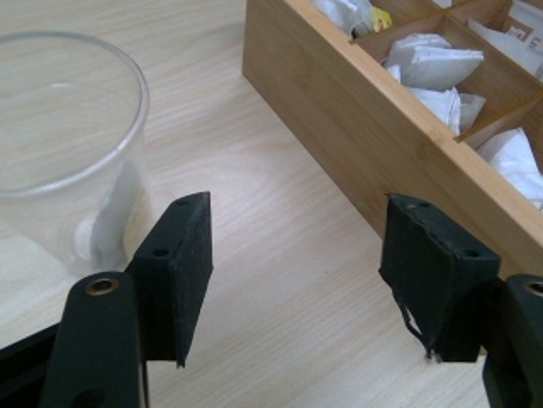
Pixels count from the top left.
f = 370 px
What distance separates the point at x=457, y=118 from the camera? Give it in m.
The point at x=457, y=118 sits 0.187 meters from the camera.
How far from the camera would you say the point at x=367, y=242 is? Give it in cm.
Relative to the camera, the point at x=367, y=242 sits at a depth of 21.0 centimeters.
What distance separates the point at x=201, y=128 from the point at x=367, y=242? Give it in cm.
From the point at x=201, y=128 to the point at x=367, y=242 it is 12.6 centimeters.
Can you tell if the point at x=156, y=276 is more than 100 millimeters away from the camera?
No
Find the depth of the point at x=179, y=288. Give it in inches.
From where the picture was taken, the point at x=179, y=288 is about 2.9 inches away.
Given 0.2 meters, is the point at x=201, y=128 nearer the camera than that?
No
